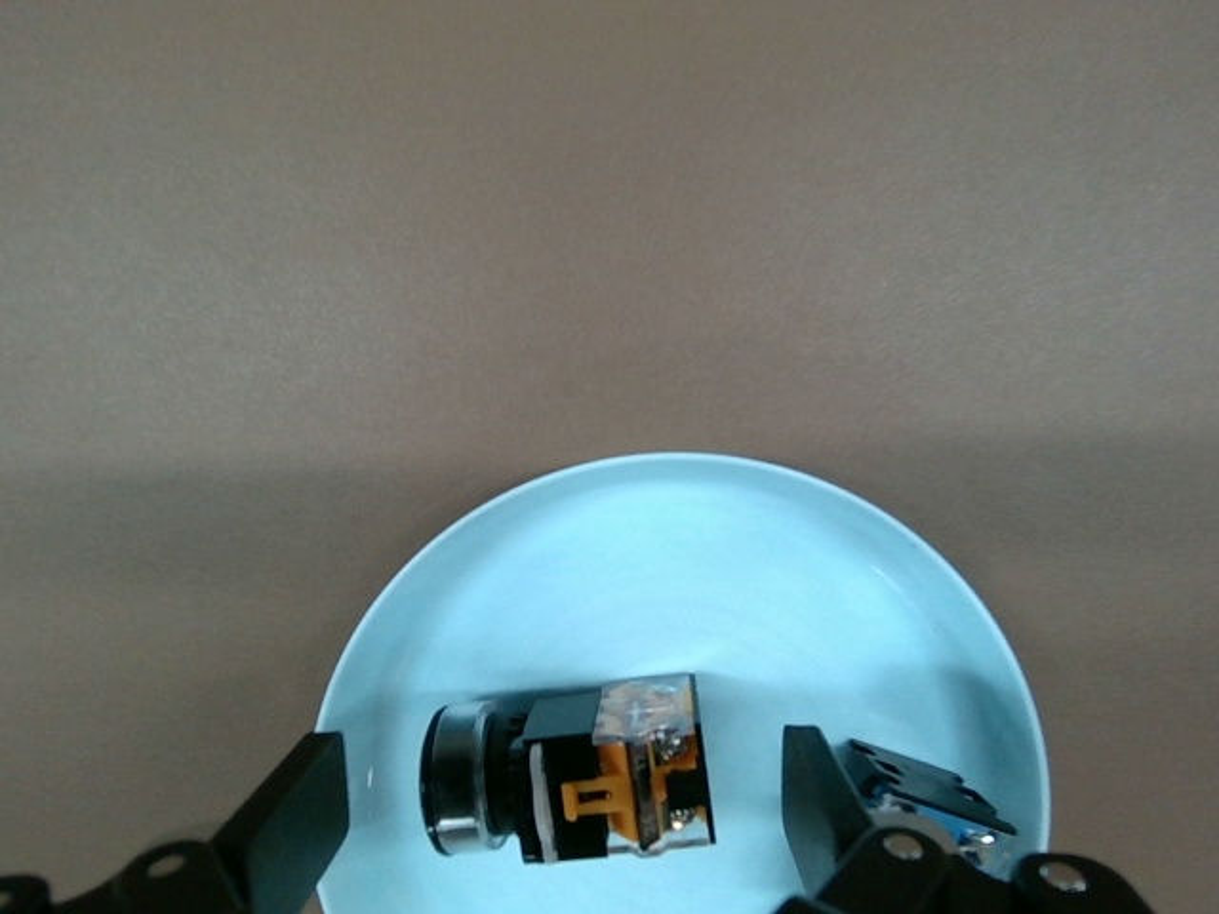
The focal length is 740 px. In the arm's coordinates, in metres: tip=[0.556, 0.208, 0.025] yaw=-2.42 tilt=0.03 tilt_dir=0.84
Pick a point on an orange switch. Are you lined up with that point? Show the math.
Orange switch: at (574, 772)
Spot straight below the gripper: (572, 729)
Error right in the picture ≈ 0.001 m
Error up in the picture ≈ -0.008 m
Picture right, in the arm's axes = (cos(yaw), sin(yaw)) = (cos(-2.42), sin(-2.42)) = (-0.751, -0.661)
Picture up, in the arm's axes = (-sin(yaw), cos(yaw)) = (0.661, -0.751)
Move = error right · picture right + error up · picture up = 0.001 · (-0.751, -0.661) + (-0.008) · (0.661, -0.751) = (-0.006, 0.005) m
New position = tip + move = (0.556, 0.208) + (-0.006, 0.005) = (0.550, 0.213) m
Length of the move = √((-0.006)² + 0.005²) = 0.008 m
Lined up (within 0.02 m)? 0.008 < 0.02, so yes
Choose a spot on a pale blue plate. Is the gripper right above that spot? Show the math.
Pale blue plate: at (686, 574)
Spot straight below the gripper: (572, 729)
Error right in the picture ≈ 0.028 m
Error up in the picture ≈ 0.031 m
Picture right, in the arm's axes = (cos(yaw), sin(yaw)) = (cos(-2.42), sin(-2.42)) = (-0.751, -0.661)
Picture up, in the arm's axes = (-sin(yaw), cos(yaw)) = (0.661, -0.751)
Move = error right · picture right + error up · picture up = 0.028 · (-0.751, -0.661) + 0.031 · (0.661, -0.751) = (-0.001, -0.042) m
New position = tip + move = (0.556, 0.208) + (-0.001, -0.042) = (0.555, 0.166) m
Length of the move = √((-0.001)² + (-0.042)²) = 0.042 m
Lined up (within 0.02 m)? 0.042 ≥ 0.02, so no
